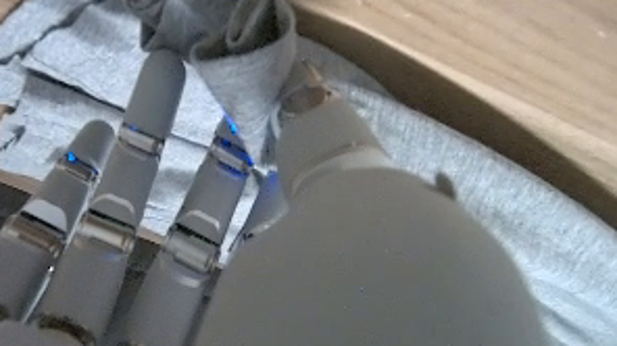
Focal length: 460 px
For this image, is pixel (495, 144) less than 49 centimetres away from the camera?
Yes
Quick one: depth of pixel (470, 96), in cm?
18.3 centimetres
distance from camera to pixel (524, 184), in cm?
19.3 centimetres
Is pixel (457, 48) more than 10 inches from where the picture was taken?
No
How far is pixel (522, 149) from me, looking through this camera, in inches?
7.8 inches
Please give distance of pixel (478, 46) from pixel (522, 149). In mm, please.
53 millimetres
